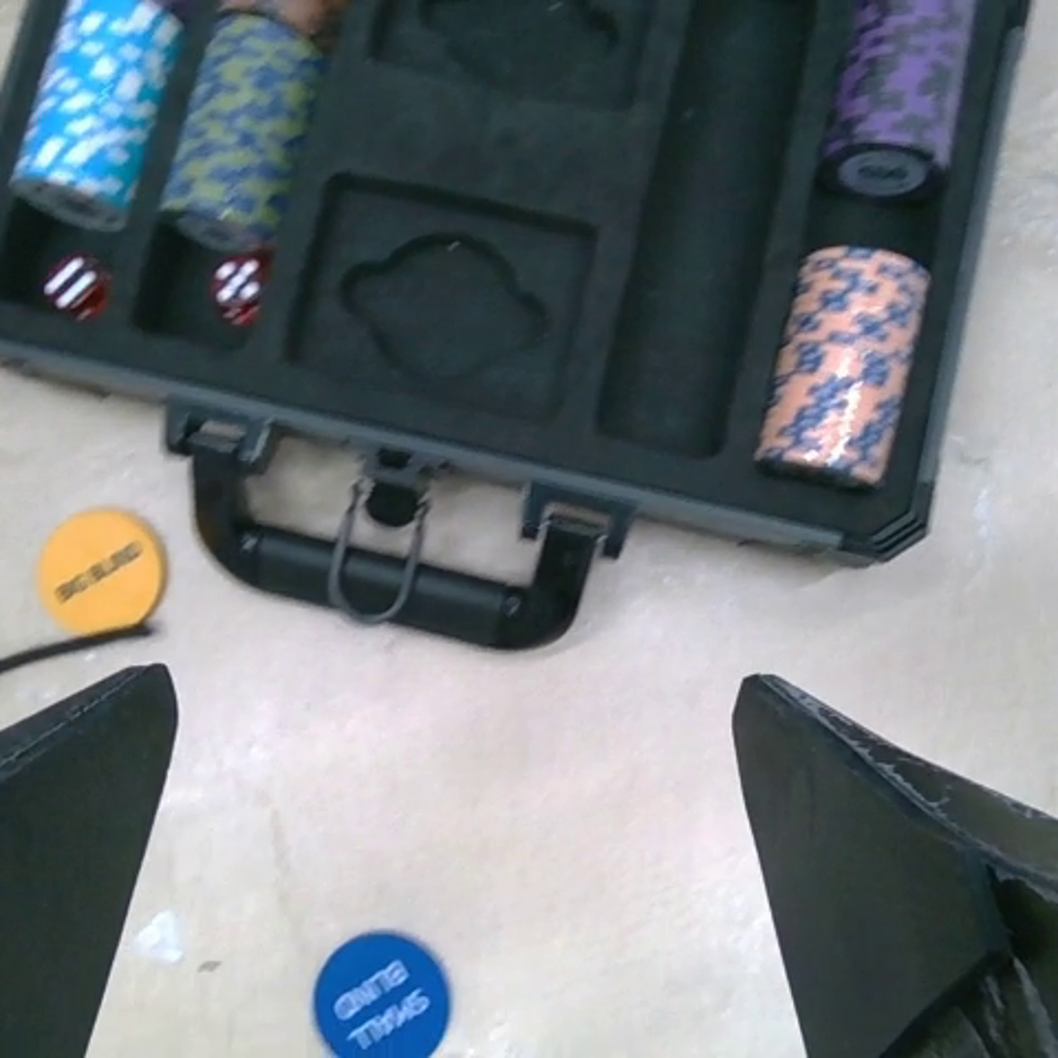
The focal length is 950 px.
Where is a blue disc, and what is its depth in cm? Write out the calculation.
Position in the image: (380, 992)
Opposite edges: (314, 995), (448, 995)
Span in pixels = 448 - 314 = 134 px
Actual span ~ 4.8 cm
Distance = focal length * actual span / span in pixels = 950 * 4.8 / 134 = 34.0 cm
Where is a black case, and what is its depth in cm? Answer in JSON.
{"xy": [560, 214], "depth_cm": 30.9}
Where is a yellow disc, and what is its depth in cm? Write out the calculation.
Position in the image: (100, 560)
Opposite edges: (39, 582), (164, 557)
Span in pixels = sqrt((164 - 39)**2 + (582 - 557)**2) = 127 px
Actual span ~ 4.9 cm
Distance = focal length * actual span / span in pixels = 950 * 4.9 / 127 = 36.7 cm
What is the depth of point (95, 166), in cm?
30.6
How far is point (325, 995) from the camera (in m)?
0.336
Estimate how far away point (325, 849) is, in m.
0.343
